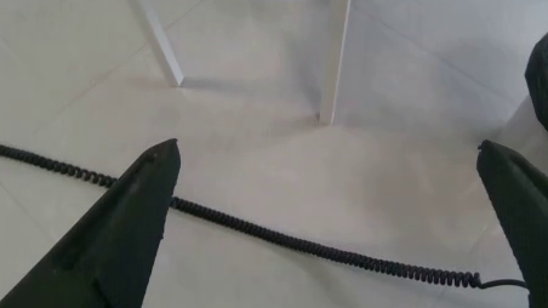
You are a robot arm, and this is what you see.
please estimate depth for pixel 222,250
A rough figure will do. about 79 cm
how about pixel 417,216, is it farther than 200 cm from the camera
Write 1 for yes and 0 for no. 0
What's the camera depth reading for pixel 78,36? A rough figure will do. about 103 cm
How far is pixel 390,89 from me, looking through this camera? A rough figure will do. about 89 cm
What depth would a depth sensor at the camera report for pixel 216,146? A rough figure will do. about 90 cm
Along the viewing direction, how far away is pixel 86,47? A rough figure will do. about 102 cm
